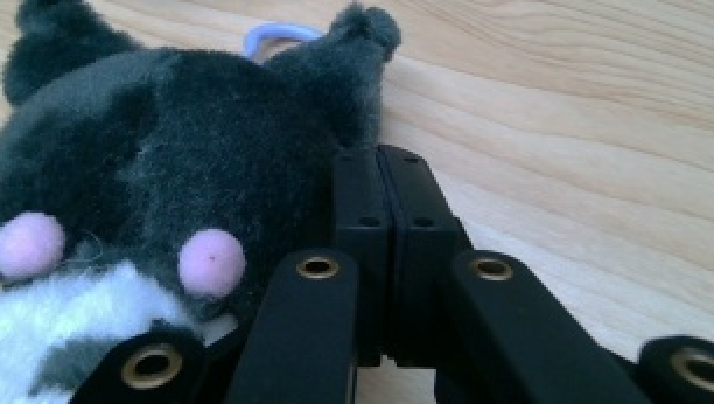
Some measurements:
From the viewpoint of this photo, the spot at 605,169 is 13.8 cm away.
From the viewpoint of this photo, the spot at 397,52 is 15.6 cm away.
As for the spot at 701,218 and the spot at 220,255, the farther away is the spot at 701,218.
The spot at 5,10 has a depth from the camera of 16.3 cm.
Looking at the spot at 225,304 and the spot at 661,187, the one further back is the spot at 661,187.
